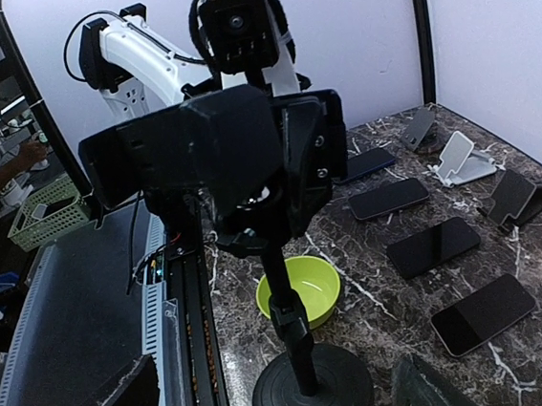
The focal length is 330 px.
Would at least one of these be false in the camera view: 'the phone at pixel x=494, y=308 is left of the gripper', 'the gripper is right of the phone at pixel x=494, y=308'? yes
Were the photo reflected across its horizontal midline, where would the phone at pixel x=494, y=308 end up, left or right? right
